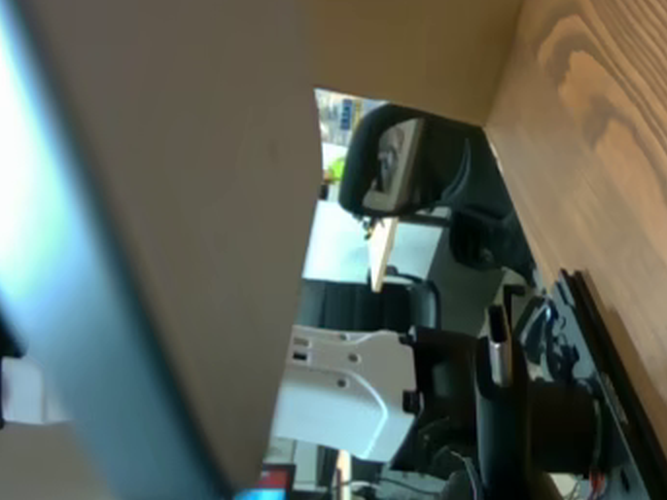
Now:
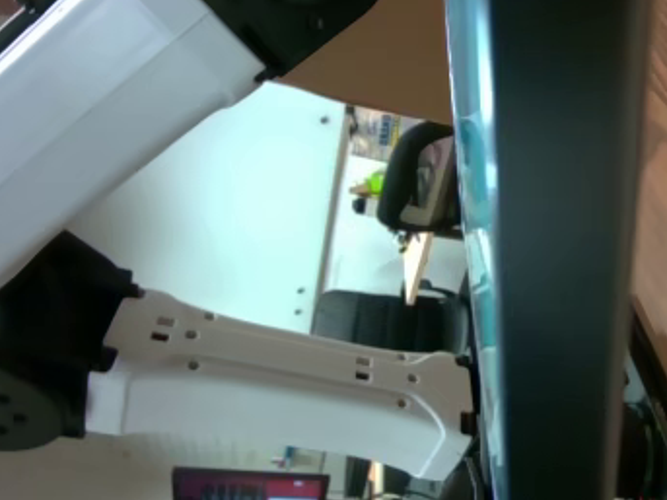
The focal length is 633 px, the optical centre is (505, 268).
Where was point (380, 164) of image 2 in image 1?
[342, 149]
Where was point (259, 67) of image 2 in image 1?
moved
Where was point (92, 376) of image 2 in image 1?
[5, 362]
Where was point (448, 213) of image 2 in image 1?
[412, 197]
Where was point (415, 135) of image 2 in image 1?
[376, 116]
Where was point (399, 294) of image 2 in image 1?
[365, 281]
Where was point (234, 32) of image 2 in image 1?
moved
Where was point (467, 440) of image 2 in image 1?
[410, 419]
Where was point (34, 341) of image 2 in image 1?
out of view
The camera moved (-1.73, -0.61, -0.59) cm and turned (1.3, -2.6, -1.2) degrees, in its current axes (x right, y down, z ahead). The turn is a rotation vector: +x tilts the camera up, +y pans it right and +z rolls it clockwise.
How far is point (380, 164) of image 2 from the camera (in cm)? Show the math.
Same point in image 1: (342, 149)
Lens distortion: small
With the camera's turn undone = (342, 149) rotated by (-1.3, 2.6, 1.2) degrees = (375, 162)
Shift in x = 375 - 380 = -5 px, too small to triangulate
Depth ≈ 226.8 cm
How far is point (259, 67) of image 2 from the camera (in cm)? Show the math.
Same point in image 1: it moved, so can't triangulate
Depth ≈ 20.9 cm
